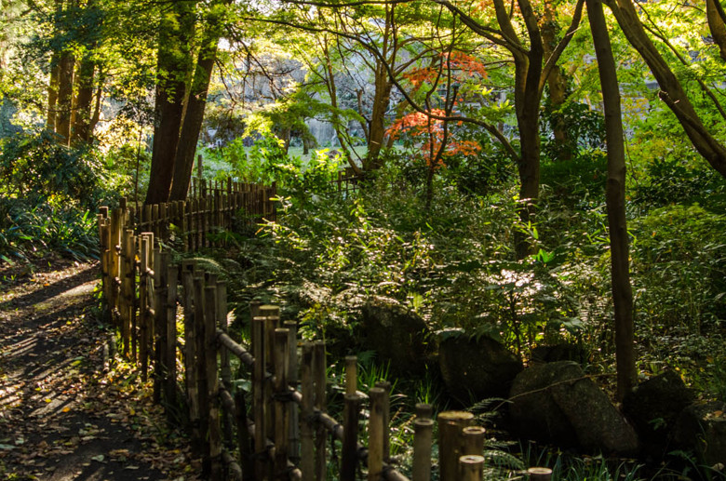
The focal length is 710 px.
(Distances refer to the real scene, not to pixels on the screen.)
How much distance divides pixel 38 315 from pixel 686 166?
883cm

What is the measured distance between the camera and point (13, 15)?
57.8ft

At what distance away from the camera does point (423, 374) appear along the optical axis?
547 cm

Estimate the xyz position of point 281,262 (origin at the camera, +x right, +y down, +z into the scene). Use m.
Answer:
(-0.83, 0.23, 7.21)

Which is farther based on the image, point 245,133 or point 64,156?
point 245,133

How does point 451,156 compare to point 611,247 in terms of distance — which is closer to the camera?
point 611,247

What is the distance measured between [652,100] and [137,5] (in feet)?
24.5

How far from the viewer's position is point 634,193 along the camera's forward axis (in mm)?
9897

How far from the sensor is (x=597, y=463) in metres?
4.28

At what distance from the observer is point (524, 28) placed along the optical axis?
1141 centimetres

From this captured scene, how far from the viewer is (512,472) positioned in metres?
4.08

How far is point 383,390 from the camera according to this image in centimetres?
219

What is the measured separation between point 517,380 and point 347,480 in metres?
2.50

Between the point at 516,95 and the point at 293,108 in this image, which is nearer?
the point at 516,95

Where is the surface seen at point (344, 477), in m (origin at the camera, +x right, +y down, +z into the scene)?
(-0.07, 0.85, 2.55)

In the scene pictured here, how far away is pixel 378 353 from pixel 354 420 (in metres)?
3.07

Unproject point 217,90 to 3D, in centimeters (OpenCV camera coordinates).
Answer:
(-359, -369, 1722)

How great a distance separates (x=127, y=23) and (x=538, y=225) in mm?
5282

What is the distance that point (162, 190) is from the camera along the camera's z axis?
11.2 meters

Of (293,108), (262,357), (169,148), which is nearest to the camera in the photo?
(262,357)

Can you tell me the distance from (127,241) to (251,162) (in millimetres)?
11023

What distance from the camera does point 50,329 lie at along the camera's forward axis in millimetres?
6687

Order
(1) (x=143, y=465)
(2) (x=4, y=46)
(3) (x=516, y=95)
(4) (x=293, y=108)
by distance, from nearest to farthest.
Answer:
(1) (x=143, y=465)
(3) (x=516, y=95)
(4) (x=293, y=108)
(2) (x=4, y=46)
